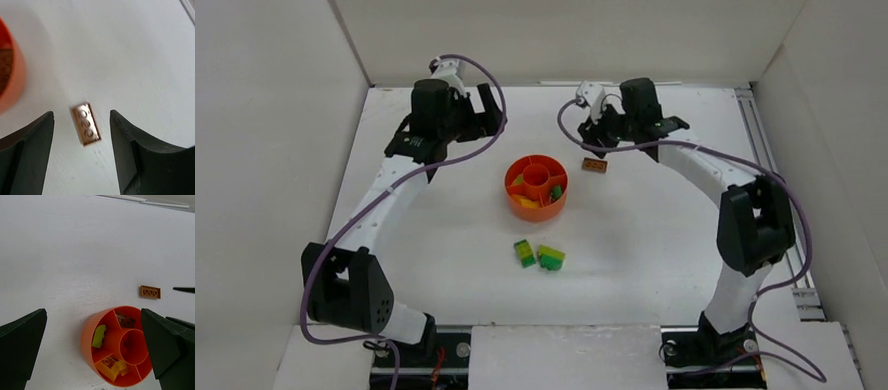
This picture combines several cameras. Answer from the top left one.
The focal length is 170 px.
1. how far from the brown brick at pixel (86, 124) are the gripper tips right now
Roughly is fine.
14 cm from the fingertips.
